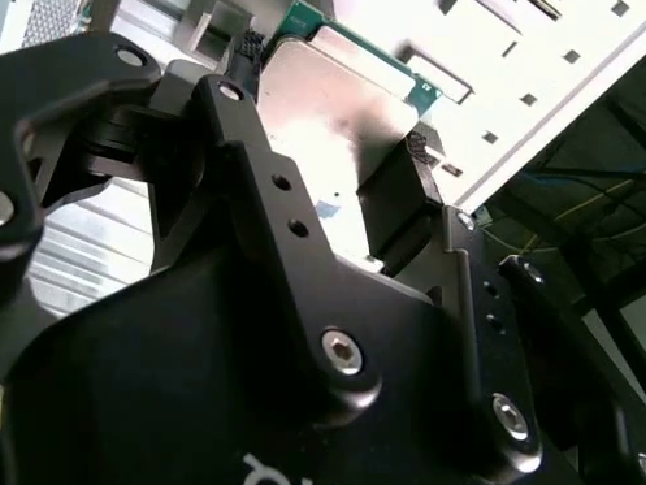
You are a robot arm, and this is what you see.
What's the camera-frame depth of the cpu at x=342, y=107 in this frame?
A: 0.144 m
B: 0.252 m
A
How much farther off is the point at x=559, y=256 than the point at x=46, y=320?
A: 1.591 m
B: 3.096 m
A
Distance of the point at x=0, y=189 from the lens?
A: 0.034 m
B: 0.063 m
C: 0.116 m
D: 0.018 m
B
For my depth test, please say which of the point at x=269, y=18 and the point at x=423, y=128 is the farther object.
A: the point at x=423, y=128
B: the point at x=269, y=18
A
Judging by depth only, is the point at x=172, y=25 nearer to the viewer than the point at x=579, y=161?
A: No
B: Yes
B
